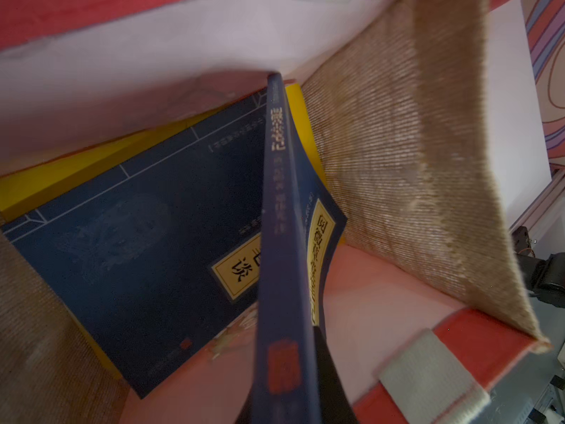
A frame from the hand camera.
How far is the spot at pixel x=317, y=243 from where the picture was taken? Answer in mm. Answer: It's roughly 165 mm from the lens.
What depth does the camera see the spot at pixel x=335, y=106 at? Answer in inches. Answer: That's 6 in.
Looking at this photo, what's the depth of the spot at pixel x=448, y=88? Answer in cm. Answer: I'd estimate 10 cm.
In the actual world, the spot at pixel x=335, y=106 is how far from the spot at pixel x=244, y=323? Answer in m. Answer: It comes to 0.17 m.
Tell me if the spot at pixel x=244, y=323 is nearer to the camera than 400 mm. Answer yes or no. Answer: yes
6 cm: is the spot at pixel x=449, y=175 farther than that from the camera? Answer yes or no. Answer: yes
